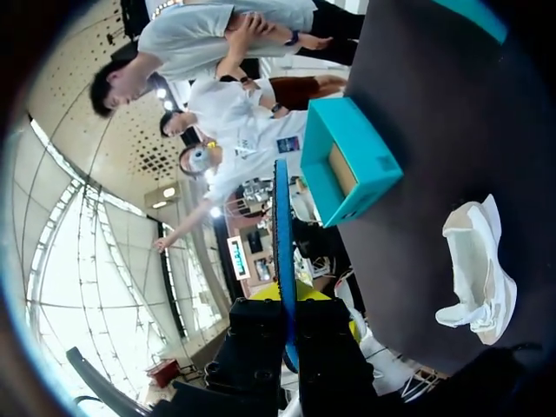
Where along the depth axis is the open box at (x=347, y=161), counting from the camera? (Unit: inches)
15.0 inches

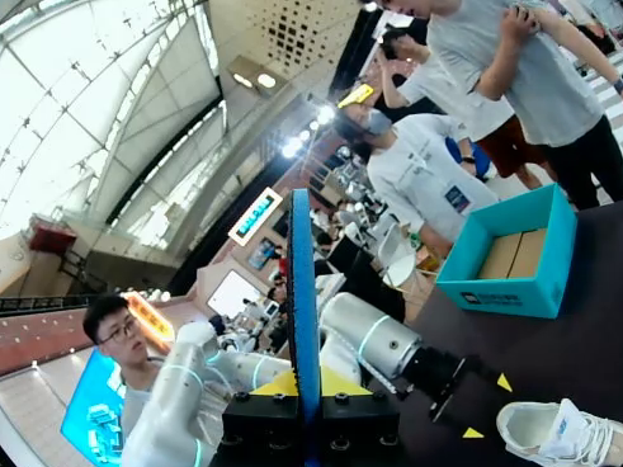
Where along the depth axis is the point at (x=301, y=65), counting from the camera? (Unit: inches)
240.1 inches

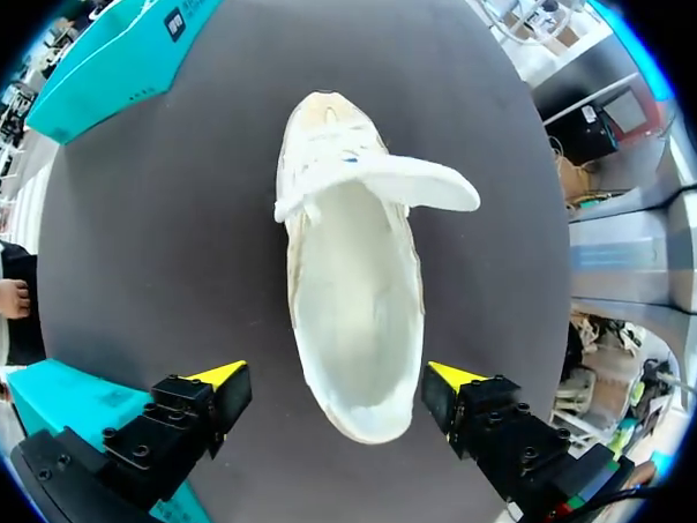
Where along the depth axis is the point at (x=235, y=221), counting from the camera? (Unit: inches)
8.8 inches

